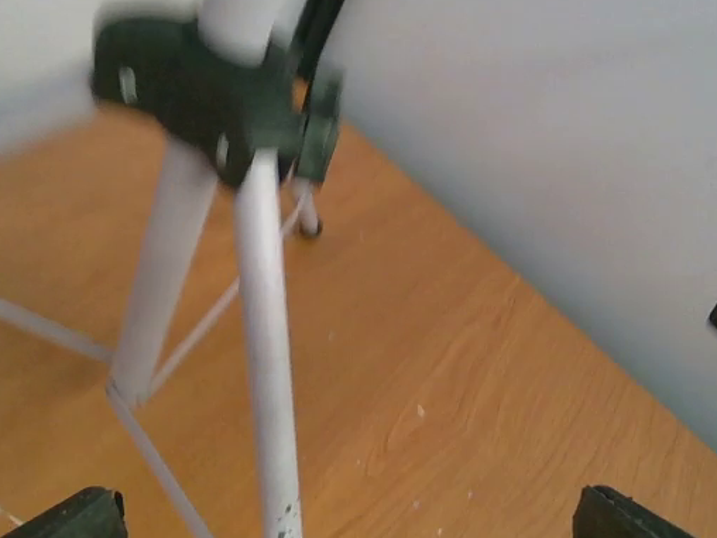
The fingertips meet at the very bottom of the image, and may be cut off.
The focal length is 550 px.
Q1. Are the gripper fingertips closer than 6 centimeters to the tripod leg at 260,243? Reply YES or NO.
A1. NO

